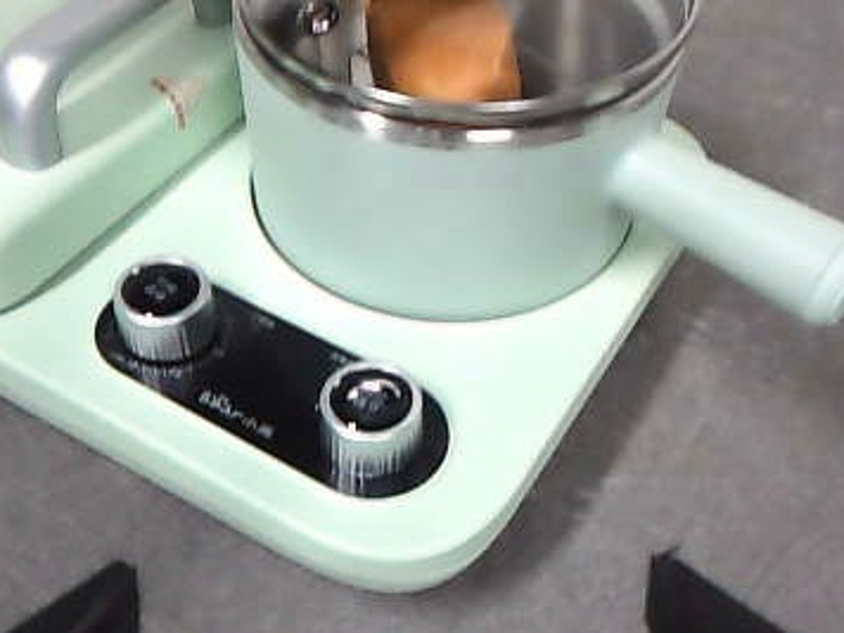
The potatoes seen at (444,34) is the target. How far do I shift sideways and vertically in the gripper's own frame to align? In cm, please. 1.8 cm to the right / 3.7 cm up
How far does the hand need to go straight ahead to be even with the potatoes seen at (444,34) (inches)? about 10.5 in
